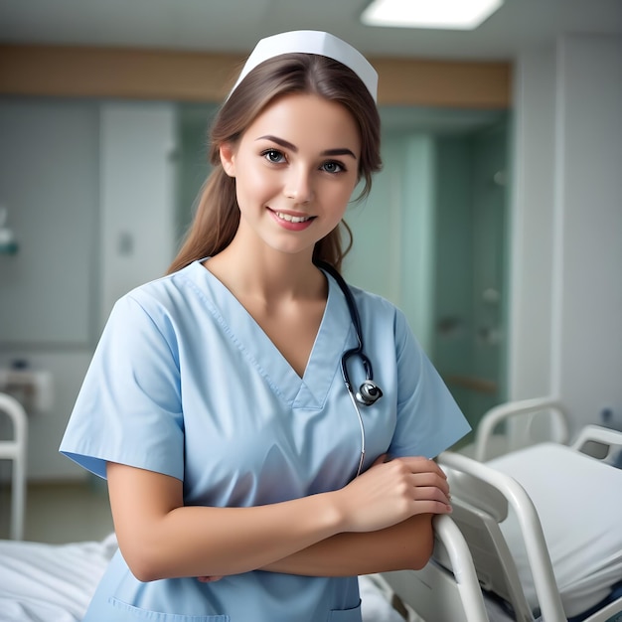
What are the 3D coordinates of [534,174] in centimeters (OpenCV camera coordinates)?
(113, -69, 368)

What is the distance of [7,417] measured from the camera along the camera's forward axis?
3.55 meters

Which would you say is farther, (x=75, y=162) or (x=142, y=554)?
(x=75, y=162)

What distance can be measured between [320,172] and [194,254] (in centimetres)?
27

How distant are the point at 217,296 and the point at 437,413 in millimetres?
373

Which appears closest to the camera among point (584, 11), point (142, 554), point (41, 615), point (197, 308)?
point (142, 554)

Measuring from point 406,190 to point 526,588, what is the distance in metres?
2.80

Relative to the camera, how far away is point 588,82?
350 centimetres

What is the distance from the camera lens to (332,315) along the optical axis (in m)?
1.07

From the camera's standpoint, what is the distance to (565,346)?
3.51 meters

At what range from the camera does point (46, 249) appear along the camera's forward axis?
3.61m

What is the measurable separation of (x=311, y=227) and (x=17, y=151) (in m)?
3.08

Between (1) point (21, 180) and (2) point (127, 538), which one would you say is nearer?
(2) point (127, 538)

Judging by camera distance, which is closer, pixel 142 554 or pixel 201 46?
pixel 142 554

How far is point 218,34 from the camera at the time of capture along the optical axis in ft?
11.0

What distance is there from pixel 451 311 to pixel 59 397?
206 centimetres

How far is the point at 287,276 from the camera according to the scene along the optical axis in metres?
1.05

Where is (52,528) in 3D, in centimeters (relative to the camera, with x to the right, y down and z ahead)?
(-110, 93, 311)

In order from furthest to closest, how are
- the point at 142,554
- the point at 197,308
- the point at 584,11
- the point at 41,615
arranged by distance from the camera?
the point at 584,11 > the point at 41,615 > the point at 197,308 > the point at 142,554

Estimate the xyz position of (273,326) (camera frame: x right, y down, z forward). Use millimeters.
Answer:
(-52, 22, 1023)

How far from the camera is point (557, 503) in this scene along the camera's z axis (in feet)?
4.48

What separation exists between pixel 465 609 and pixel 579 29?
3220mm

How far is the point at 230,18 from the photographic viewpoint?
10.5 ft
